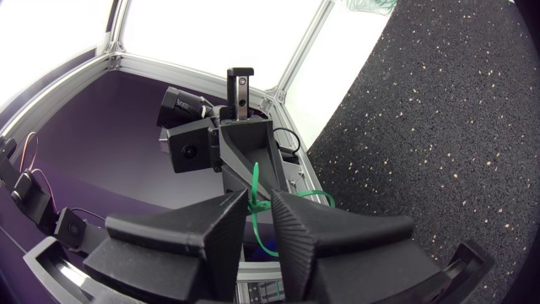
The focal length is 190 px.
Input: Say how far point (420,109) is from point (153,99).
Options: 272.4 centimetres | 132.7 centimetres
Output: 272.4 centimetres
Input: Find the depth of point (187,71).
Options: 39.5 centimetres | 23.6 centimetres | 66.2 centimetres
Output: 66.2 centimetres
Input: Which of point (153,99) or point (420,109) is the shorter distance from the camera?
Options: point (153,99) | point (420,109)
Output: point (420,109)
Input: From the camera, how far is point (134,165)?
Options: 143.8 centimetres | 73.0 centimetres | 37.0 centimetres | 283.5 centimetres
Output: 143.8 centimetres
